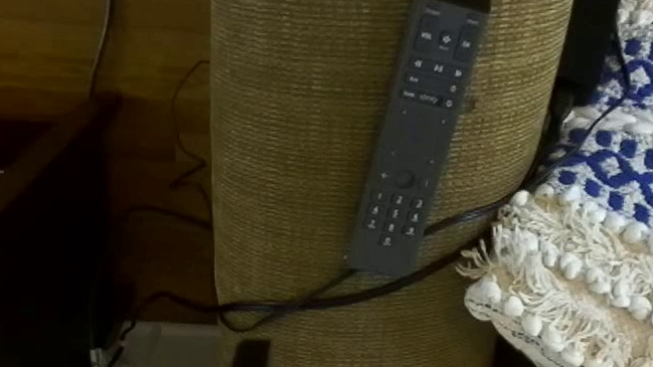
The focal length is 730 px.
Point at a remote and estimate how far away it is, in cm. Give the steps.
Position in the image: (422, 127)
Opposite edges: (381, 122), (452, 140)
Apparent span = sqrt((452 - 381)**2 + (140 - 122)**2) = 73 px
Actual span ~ 4.5 cm
Depth = focal length * actual span / apparent span = 730 * 4.5 / 73 = 45.0 cm
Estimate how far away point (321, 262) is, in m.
0.501
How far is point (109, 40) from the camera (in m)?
1.078
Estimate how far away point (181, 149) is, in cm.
115.2
